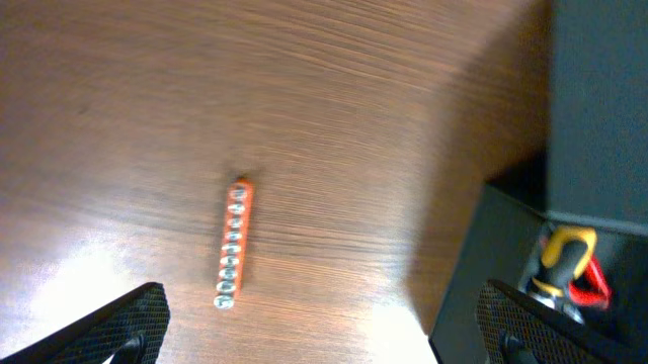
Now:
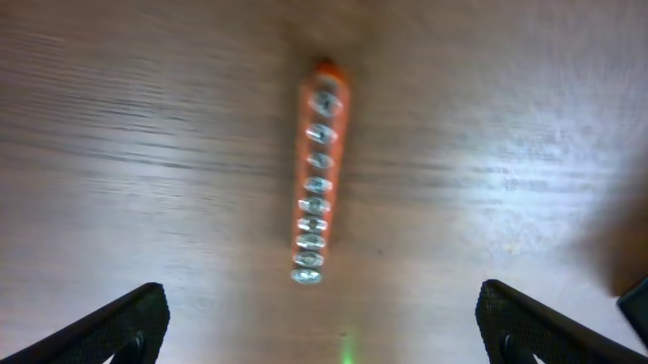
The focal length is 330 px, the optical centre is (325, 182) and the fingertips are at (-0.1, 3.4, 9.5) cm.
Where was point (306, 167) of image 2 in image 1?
[227, 226]
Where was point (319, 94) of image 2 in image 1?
[236, 191]
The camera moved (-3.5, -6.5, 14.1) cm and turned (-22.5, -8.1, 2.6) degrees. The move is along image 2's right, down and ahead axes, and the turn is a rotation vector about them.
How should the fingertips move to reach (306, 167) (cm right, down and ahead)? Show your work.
Match in image 1: (227, 226)
Lens distortion: small
Without the rotation = (227, 226) rotated by (22.5, 8.1, -2.6) degrees = (274, 98)
Parallax in y = 98 - 167 = -69 px
Pixels from centre = 98 - 182 = -84 px
Depth = (focal length * move down - pixels from centre * move ahead) / parallax = (330 * (-6.5) - (-84) * 14.1) / (-69) = (-2145 - (-1184.4)) / (-69) = -960.6 / (-69) = 13.9 cm
Right of the camera = (x - centre x) * depth / focal length = (306 - 325) * 13.9 / 330 = -0.8 cm
Down from the camera = (y - centre y) * depth / focal length = (167 - 182) * 13.9 / 330 = -0.6 cm
From the fingertips = (right, down, depth) - fingertips = (-0.8, -0.6, 13.9) - (-0.1, 3.4, 9.5) = (-0.7, -4.0, 4.4) cm
Between the fingers? no
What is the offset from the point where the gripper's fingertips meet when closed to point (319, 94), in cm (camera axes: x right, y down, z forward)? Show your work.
Match in image 1: (236, 191)
Lens distortion: small
Without the rotation = (236, 191) rotated by (22.5, 8.1, -2.6) degrees = (278, 61)
Parallax in x = 278 - 319 = -41 px
Pixels from centre = 278 - 325 = -47 px
Depth = (focal length * move right - pixels from centre * move ahead) / parallax = (330 * (-3.5) - (-47) * 14.1) / (-41) = (-1155 - (-662.7)) / (-41) = -492.3 / (-41) = 12.0 cm
Right of the camera = (x - centre x) * depth / focal length = (319 - 325) * 12.0 / 330 = -0.2 cm
Down from the camera = (y - centre y) * depth / focal length = (94 - 182) * 12.0 / 330 = -3.2 cm
From the fingertips = (right, down, depth) - fingertips = (-0.2, -3.2, 12.0) - (-0.1, 3.4, 9.5) = (-0.1, -6.6, 2.5) cm
Between the fingers? no
